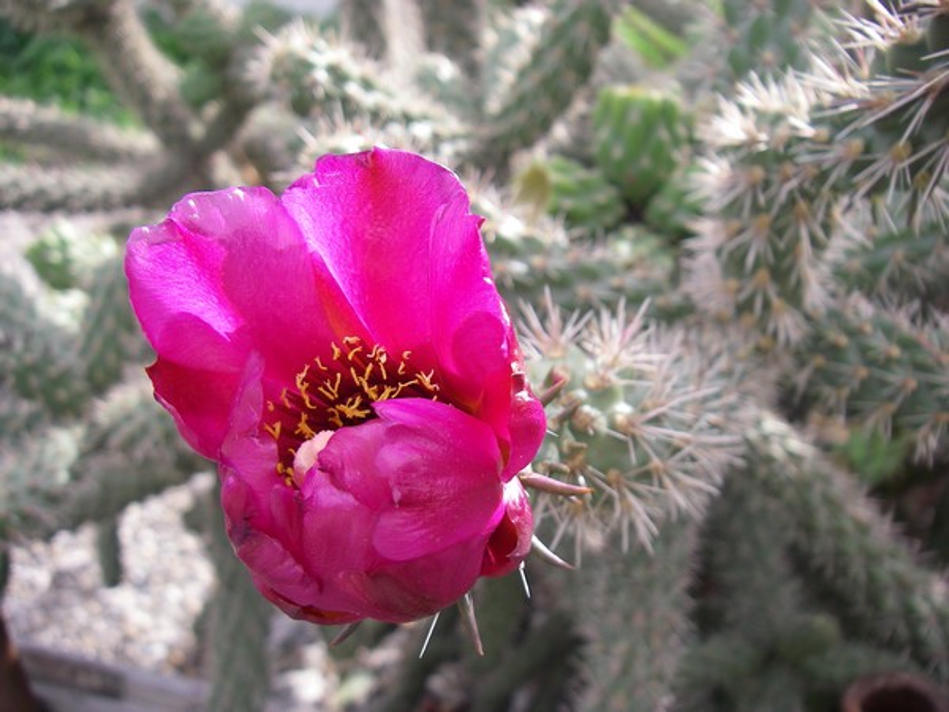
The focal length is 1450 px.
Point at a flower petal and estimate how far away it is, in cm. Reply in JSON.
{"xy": [226, 302], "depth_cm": 19.4}
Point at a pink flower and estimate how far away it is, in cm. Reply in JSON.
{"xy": [345, 382], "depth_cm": 20.0}
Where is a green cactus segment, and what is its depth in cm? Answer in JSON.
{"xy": [761, 217], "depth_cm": 27.4}
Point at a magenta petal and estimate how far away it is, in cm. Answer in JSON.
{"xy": [266, 272], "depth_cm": 19.2}
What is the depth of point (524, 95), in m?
0.388
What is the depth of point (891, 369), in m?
0.301
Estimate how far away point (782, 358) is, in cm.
31.0
